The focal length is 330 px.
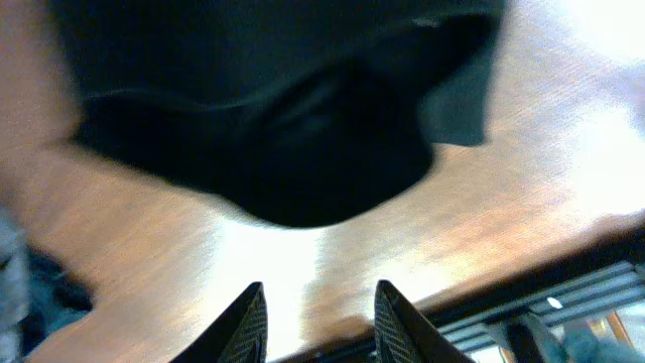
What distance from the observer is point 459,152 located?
0.224 m

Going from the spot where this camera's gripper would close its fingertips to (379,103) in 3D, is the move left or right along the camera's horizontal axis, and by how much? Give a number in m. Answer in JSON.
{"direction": "right", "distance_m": 0.035}

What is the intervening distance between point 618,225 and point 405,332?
27.9cm

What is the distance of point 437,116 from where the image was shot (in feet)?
0.683

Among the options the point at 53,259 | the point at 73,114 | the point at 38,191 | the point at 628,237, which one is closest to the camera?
the point at 73,114

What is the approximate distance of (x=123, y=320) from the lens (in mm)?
392

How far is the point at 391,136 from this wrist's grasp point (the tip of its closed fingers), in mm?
143

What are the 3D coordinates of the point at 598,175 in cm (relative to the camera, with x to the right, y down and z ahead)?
(19.1, -0.4, 22.5)

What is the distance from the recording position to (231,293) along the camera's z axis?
0.340 metres

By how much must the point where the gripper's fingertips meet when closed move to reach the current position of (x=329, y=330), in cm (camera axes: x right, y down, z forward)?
(0.6, 13.2, 26.9)

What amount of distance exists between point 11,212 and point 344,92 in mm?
327

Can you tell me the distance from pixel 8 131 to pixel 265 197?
204mm

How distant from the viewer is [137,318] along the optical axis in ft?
1.266

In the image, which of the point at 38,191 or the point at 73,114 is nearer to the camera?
the point at 73,114

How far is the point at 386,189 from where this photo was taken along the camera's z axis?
0.775ft

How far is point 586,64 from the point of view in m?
0.185

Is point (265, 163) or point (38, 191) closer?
point (265, 163)

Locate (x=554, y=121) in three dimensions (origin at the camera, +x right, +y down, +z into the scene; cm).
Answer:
(14.6, -3.8, 20.6)

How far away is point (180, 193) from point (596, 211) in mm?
322

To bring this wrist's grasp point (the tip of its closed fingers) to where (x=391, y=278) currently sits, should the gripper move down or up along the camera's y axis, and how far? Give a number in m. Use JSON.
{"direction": "down", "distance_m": 0.057}

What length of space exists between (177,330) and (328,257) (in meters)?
0.233

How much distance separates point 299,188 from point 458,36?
136 mm

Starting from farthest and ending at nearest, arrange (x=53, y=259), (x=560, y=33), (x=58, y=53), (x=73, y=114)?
1. (x=53, y=259)
2. (x=73, y=114)
3. (x=58, y=53)
4. (x=560, y=33)

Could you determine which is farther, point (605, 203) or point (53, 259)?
point (53, 259)

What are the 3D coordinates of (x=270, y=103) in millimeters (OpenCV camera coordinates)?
(-33, -49, 204)

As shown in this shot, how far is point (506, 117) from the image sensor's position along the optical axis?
0.679 feet

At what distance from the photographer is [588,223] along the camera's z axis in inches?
9.83
